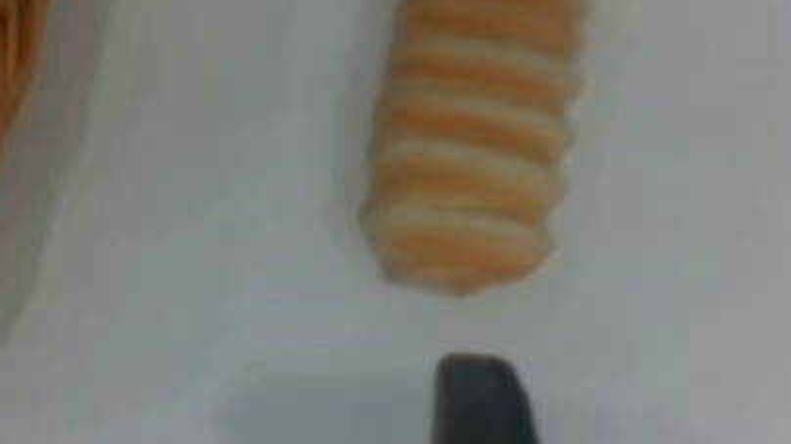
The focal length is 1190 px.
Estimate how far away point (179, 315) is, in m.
0.385
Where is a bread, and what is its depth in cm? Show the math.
Position in the image: (472, 135)
Edges: (390, 66), (574, 93)
Span in pixels = √((574 − 390)² + (93 − 66)²) = 186 px
Physical span ≈ 5.8 cm
Distance from the camera = focal length × physical span ÷ span in pixels = 1190 × 5.8 ÷ 186 = 37.1 cm
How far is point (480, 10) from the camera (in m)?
0.377
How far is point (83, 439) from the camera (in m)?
0.374
